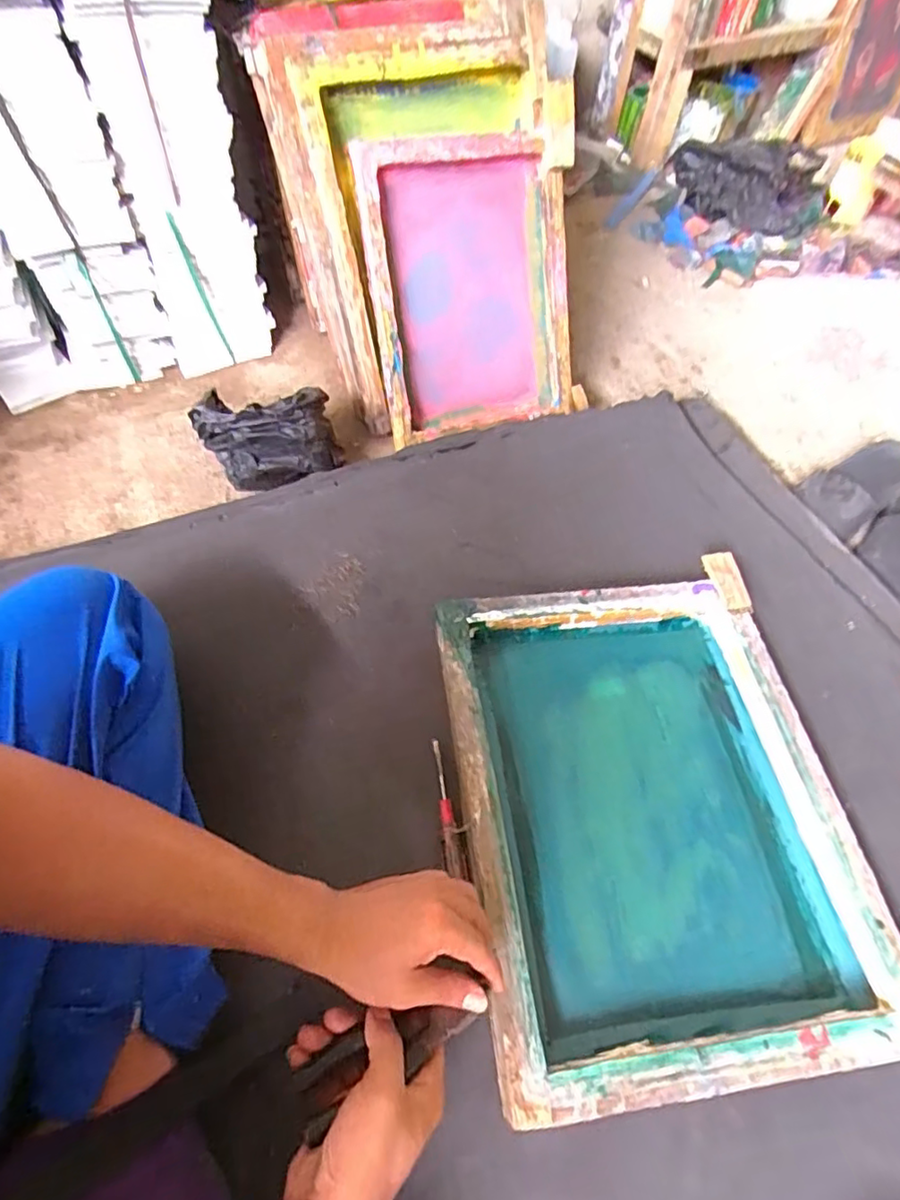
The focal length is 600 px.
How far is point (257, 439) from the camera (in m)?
0.79
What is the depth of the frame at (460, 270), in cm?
88.6
